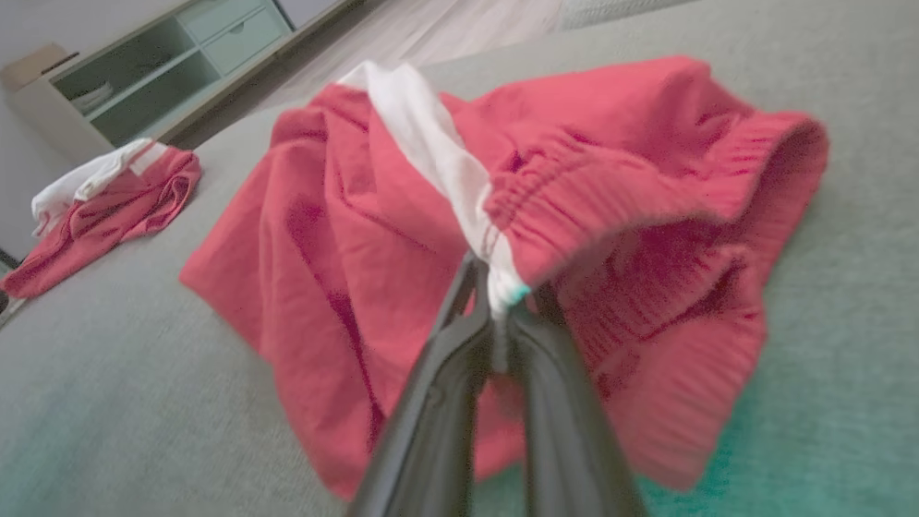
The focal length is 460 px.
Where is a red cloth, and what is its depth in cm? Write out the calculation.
Position in the image: (127, 213)
Edges: (1, 288), (198, 165)
Size in the image = √((198 − 1)² + (288 − 165)²) = 232 px
True size ≈ 19.0 cm
Distance from the camera = focal length × true size ÷ size in the image = 460 × 19.0 ÷ 232 = 37.7 cm
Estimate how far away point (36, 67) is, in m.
1.58
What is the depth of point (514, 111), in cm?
18.2
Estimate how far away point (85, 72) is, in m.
1.69
